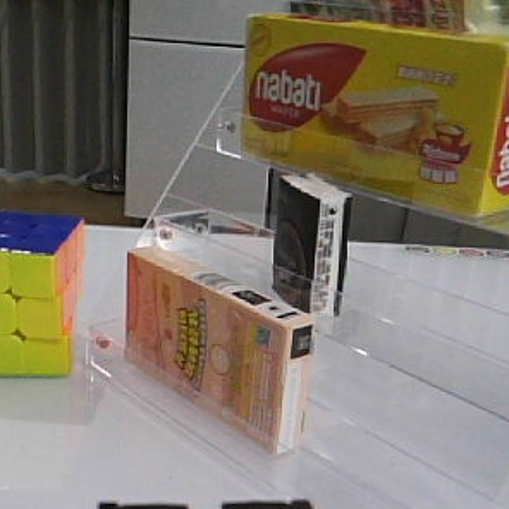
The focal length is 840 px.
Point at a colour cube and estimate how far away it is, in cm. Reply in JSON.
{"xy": [0, 270], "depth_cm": 54.6}
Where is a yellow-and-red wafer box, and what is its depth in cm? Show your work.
Pixel: (418, 116)
Edges: (382, 192), (398, 27)
Apparent size = √((398 - 382)² + (192 - 27)²) = 166 px
Actual size ≈ 9.1 cm
Depth = focal length × actual size / apparent size = 840 × 9.1 / 166 = 46.0 cm
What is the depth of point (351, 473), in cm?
49.0
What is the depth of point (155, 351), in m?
0.565
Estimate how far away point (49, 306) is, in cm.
55.7
